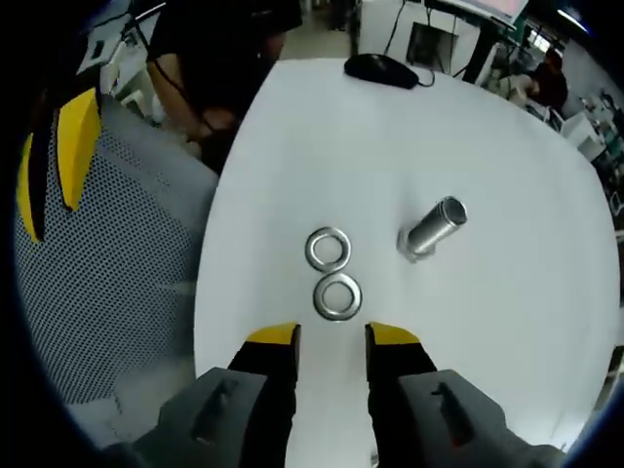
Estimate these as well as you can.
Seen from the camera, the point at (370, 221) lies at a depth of 7 in.
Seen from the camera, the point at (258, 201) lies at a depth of 7 in.
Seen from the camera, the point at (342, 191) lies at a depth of 7 in.
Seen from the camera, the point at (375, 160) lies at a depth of 7 in.
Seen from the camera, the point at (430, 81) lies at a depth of 10 in.
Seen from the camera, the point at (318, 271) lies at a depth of 6 in.
